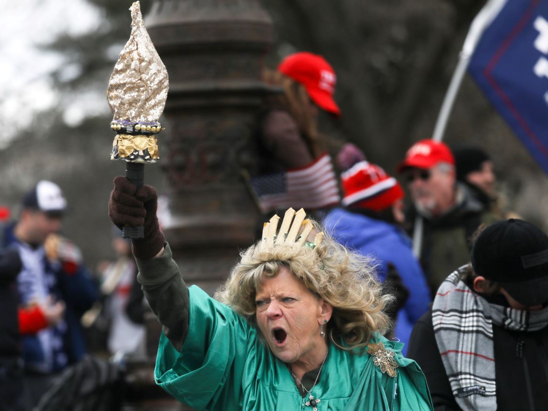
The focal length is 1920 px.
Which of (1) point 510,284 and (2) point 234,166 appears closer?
(1) point 510,284

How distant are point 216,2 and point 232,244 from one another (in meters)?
1.55

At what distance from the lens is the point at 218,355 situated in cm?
658

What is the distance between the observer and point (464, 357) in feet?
24.4

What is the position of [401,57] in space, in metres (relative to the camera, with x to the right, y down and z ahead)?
(1.99, -2.31, 29.91)

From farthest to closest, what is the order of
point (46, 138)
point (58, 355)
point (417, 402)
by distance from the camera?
1. point (46, 138)
2. point (58, 355)
3. point (417, 402)

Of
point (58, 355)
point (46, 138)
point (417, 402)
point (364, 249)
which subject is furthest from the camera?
point (46, 138)

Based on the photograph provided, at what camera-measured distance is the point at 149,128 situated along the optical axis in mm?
5871

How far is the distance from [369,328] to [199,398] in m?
0.76

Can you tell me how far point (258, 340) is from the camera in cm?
693

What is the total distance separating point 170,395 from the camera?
12.3 m

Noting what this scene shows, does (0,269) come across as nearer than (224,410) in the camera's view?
No

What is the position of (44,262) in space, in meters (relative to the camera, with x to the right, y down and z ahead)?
(-1.72, 0.42, 14.34)

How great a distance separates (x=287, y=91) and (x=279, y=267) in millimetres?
5240

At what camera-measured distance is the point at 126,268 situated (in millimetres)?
21907

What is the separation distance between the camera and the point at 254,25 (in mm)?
12094

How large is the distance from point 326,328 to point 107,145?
3686 cm

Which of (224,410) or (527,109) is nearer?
(224,410)

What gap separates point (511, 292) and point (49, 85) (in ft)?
84.3

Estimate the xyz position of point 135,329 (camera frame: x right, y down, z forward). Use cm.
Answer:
(-149, 133, 2061)

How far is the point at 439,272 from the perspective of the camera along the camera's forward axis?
12695mm

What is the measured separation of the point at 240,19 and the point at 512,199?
22.5 m

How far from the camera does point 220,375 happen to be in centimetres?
661
